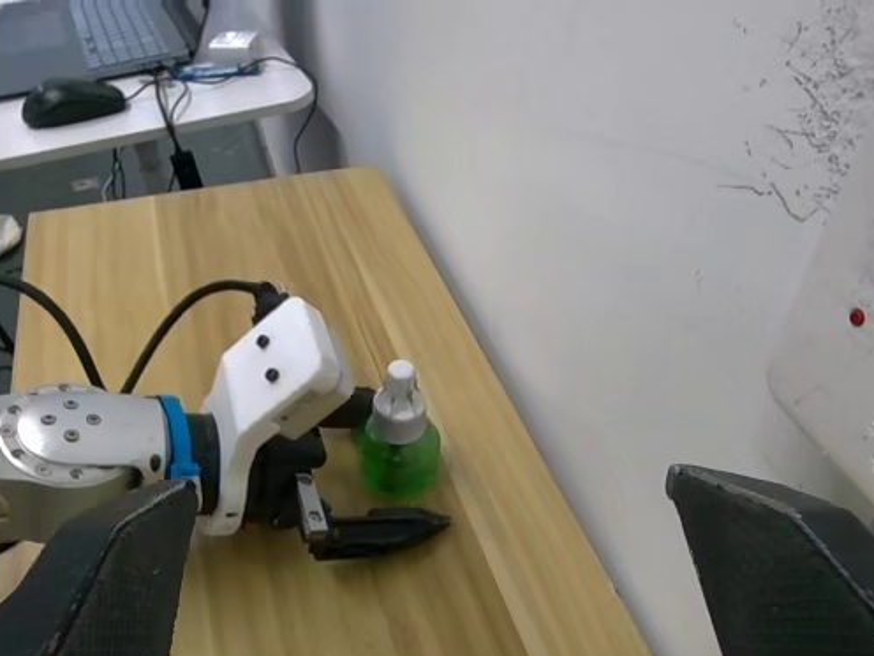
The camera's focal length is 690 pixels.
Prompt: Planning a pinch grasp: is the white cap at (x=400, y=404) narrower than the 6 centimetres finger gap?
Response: Yes.

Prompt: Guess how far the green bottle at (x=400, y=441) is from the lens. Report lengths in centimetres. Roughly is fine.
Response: Approximately 38 centimetres.

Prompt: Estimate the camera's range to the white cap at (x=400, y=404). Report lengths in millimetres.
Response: I'd say 371 millimetres.

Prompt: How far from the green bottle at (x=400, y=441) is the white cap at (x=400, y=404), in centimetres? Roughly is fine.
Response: Just about 2 centimetres.

